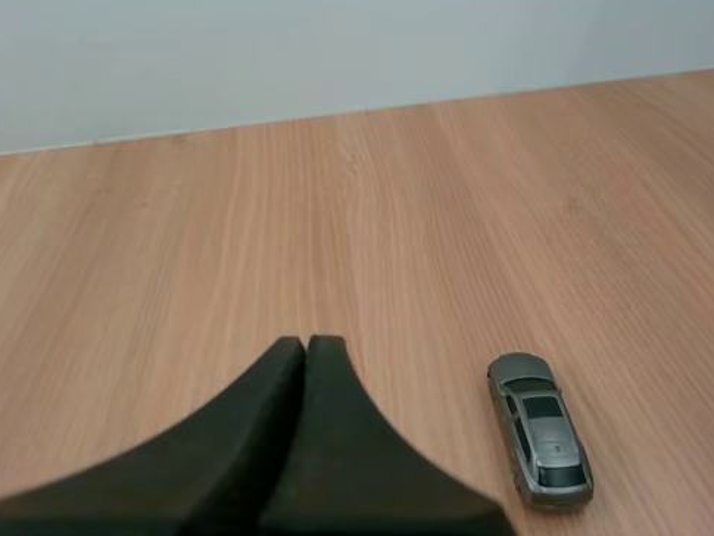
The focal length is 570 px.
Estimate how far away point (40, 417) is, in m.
0.262
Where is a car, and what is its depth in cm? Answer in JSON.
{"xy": [554, 479], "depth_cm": 20.4}
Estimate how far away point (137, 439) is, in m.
0.248
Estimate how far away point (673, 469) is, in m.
0.221
